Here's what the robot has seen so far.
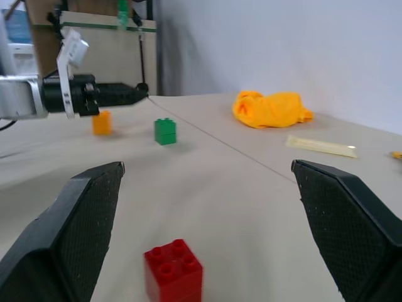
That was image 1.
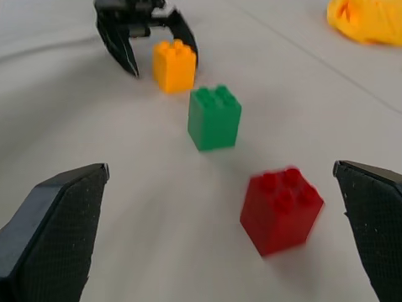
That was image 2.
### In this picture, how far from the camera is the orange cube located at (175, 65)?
The camera sees the orange cube located at (175, 65) at a depth of 0.318 metres.

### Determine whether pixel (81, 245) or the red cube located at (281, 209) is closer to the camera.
In the comparison between pixel (81, 245) and the red cube located at (281, 209), the closer to the camera is pixel (81, 245).

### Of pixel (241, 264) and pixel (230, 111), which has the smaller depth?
Checking pixel (241, 264) against pixel (230, 111), the one with less depth is pixel (241, 264).

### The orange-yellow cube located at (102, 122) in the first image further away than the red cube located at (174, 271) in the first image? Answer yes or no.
Yes

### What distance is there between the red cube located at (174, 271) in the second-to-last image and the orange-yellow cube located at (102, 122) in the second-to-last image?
Measured in 3D, the distance from the red cube located at (174, 271) in the second-to-last image to the orange-yellow cube located at (102, 122) in the second-to-last image is 0.387 metres.

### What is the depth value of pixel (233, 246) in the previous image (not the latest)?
The depth of pixel (233, 246) in the previous image (not the latest) is 0.230 metres.

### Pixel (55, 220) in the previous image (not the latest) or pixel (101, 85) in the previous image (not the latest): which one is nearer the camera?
From the camera's viewpoint, the closer of pixel (55, 220) in the previous image (not the latest) and pixel (101, 85) in the previous image (not the latest) is pixel (55, 220) in the previous image (not the latest).

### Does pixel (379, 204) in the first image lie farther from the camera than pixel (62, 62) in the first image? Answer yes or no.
No

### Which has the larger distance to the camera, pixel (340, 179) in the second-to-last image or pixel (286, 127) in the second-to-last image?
Comparing pixel (286, 127) in the second-to-last image and pixel (340, 179) in the second-to-last image, the more distant object is pixel (286, 127) in the second-to-last image.

